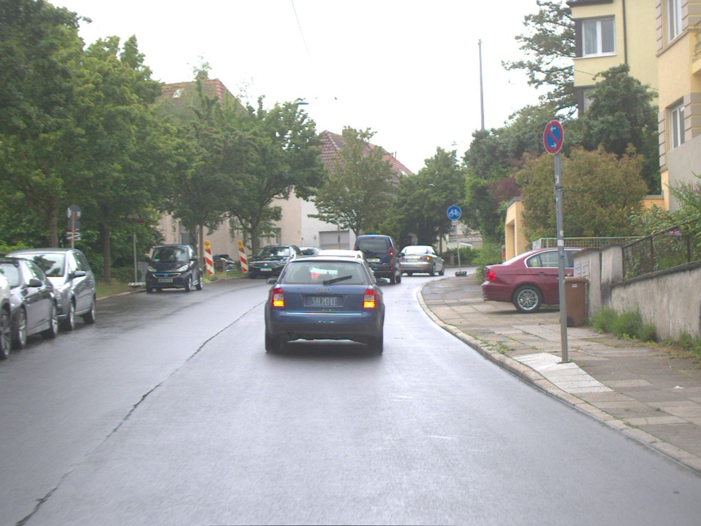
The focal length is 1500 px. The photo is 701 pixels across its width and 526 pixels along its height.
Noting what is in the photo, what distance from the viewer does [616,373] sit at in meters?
17.7

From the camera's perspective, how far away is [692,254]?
77.8ft

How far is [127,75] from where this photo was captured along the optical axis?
1679 inches

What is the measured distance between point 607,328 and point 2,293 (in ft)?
33.2

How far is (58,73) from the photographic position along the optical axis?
29.9m

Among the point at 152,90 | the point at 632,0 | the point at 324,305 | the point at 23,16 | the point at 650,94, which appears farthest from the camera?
the point at 632,0

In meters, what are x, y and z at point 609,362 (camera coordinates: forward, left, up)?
(18.50, -3.18, -1.21)

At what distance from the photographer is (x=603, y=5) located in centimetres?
6597

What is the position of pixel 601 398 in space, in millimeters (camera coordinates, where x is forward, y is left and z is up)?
(15610, -2600, -1392)

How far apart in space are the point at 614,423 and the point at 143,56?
38.3 metres

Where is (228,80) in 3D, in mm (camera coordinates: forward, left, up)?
(77991, 6354, 9444)

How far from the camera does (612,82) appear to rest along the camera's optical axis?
65814 mm

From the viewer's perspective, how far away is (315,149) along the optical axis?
2803 inches

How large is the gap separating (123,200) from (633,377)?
33599 mm

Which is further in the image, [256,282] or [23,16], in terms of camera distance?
[256,282]

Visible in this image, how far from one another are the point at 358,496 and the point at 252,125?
63113mm

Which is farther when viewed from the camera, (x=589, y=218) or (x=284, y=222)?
(x=284, y=222)

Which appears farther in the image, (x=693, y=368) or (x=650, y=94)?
(x=650, y=94)

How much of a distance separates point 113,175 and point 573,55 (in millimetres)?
38455

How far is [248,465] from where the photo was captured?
10.4 m

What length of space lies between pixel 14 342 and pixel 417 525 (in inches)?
546

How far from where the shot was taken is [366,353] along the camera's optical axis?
2091 centimetres

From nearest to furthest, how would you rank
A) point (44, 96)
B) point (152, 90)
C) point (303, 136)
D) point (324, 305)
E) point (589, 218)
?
1. point (324, 305)
2. point (44, 96)
3. point (589, 218)
4. point (152, 90)
5. point (303, 136)
